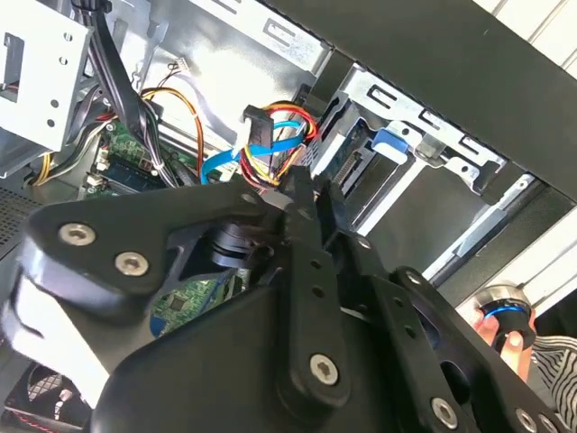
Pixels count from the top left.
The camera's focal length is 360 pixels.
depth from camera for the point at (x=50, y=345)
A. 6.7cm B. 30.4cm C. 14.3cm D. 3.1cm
A
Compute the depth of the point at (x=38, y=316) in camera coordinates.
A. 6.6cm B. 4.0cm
A
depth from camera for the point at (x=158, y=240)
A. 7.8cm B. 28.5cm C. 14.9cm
A
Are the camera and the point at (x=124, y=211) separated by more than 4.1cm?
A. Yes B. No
A
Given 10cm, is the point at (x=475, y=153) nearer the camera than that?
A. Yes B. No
B
